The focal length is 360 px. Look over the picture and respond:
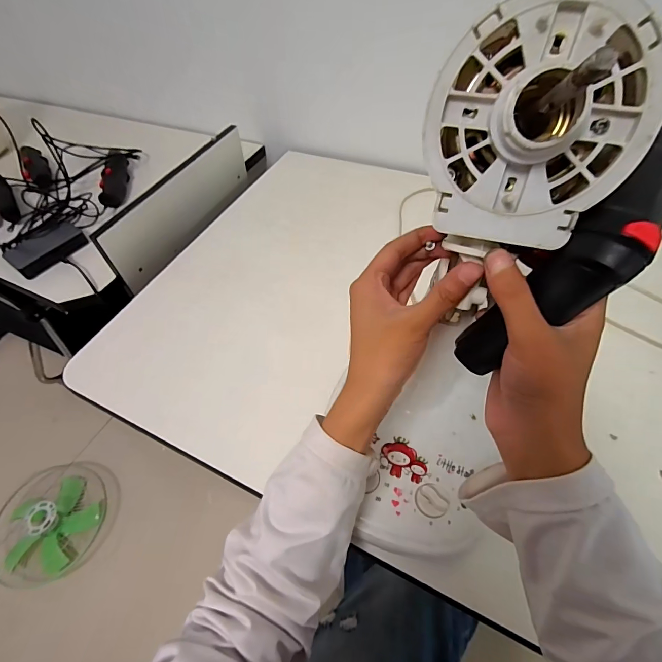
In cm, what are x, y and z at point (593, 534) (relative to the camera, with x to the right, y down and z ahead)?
(14.2, 11.2, 19.8)

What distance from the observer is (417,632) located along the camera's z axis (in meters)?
0.402

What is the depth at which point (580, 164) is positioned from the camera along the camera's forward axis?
0.624 ft

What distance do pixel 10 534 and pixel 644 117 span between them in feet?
4.982

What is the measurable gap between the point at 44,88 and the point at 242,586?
55.85 inches

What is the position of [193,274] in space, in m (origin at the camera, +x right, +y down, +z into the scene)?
(-0.232, -0.091, 0.588)

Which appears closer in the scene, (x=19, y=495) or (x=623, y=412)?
(x=623, y=412)

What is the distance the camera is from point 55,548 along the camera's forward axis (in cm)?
90.7

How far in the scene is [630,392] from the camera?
453 millimetres

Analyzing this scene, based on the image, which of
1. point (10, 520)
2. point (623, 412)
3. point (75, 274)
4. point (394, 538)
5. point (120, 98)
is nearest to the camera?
point (394, 538)

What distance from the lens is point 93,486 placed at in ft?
3.367

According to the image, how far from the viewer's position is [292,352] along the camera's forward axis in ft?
2.030

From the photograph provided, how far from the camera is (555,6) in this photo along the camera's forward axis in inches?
6.92

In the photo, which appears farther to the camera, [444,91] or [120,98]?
[120,98]

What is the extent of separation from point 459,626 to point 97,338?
0.625m

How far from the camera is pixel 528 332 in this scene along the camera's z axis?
0.202 metres

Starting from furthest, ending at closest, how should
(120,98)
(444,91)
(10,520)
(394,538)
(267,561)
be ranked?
(120,98) > (10,520) > (394,538) > (267,561) > (444,91)

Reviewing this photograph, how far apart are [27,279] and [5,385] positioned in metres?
0.887

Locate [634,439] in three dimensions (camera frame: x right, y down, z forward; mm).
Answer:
(338, 124, 417)

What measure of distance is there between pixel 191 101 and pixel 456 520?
5.030ft

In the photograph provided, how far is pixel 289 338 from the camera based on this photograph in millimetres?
621

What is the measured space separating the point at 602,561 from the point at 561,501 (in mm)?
35

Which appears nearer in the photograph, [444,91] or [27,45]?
[444,91]
